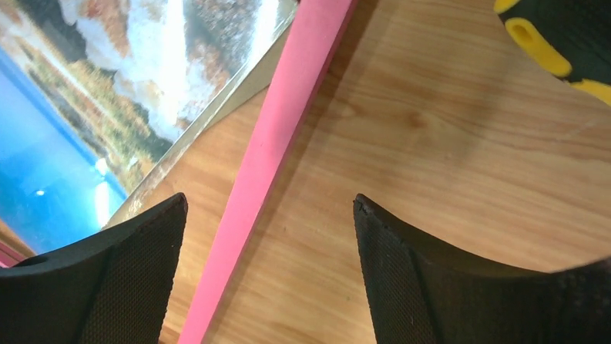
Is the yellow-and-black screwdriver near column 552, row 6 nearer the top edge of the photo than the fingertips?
Yes.
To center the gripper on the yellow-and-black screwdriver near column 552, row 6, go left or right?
Right.
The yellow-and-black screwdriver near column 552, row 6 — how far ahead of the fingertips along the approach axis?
24 millimetres.
